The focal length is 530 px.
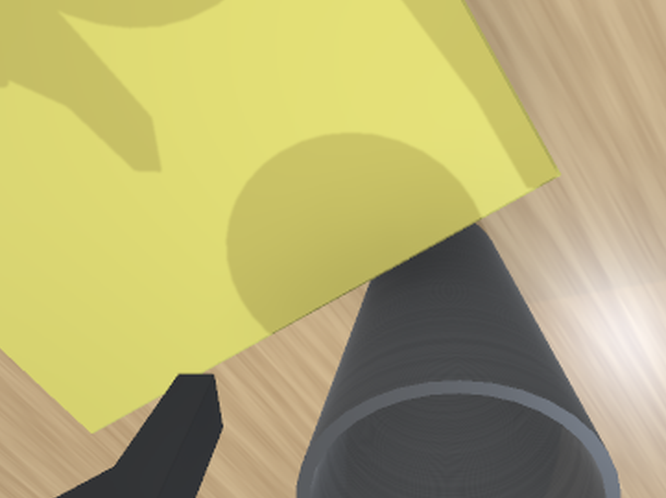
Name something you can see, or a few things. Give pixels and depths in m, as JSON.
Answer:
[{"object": "cup", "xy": [454, 460], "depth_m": 0.157}, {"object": "box", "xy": [137, 59], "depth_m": 0.127}]

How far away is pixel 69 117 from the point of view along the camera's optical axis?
0.445ft

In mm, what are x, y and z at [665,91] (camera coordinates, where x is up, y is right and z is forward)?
(54, 113, 166)

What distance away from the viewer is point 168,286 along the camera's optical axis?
15.3 cm

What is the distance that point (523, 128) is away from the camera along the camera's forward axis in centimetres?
11.9

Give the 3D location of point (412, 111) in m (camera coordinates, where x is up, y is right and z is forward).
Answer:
(0.032, 0.019, 0.122)

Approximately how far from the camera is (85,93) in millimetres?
132

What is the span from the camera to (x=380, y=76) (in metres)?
0.12

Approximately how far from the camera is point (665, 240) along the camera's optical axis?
18.8 centimetres

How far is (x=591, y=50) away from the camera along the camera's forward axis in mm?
164

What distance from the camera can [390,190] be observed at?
0.431 ft

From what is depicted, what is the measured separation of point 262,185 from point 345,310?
99 mm
